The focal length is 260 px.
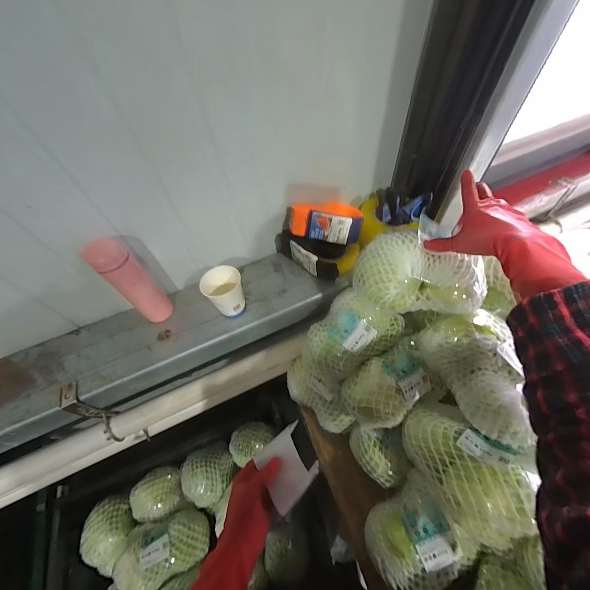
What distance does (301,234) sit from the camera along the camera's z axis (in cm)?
54.7

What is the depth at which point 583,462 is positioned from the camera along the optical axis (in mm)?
209

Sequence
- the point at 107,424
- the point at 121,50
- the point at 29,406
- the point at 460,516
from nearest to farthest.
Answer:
the point at 121,50
the point at 460,516
the point at 29,406
the point at 107,424

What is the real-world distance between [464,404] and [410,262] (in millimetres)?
222

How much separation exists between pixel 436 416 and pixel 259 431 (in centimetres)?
46.5

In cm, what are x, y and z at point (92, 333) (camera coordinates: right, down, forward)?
(-40.5, 7.7, 51.8)

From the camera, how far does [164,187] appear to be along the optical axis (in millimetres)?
429

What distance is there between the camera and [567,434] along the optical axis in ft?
0.74

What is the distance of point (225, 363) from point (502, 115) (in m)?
0.62

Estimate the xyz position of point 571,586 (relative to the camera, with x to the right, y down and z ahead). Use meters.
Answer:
(0.185, 0.195, 0.173)

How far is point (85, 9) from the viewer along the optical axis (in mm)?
262

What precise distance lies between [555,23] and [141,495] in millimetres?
1129

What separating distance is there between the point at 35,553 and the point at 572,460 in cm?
108.4

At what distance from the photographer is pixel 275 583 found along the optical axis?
0.57 metres

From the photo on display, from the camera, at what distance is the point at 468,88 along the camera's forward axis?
0.40 m

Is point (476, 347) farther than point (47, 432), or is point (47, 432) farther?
point (47, 432)

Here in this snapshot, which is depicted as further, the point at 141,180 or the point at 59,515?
the point at 59,515

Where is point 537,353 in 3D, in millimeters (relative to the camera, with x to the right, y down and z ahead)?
(243, 59, 259)

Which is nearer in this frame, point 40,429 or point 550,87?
point 40,429

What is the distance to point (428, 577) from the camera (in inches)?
15.05

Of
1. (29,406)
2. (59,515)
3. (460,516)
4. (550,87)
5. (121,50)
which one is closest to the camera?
(121,50)

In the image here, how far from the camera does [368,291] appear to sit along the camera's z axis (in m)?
0.43

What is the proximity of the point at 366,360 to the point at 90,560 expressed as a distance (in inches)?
31.84
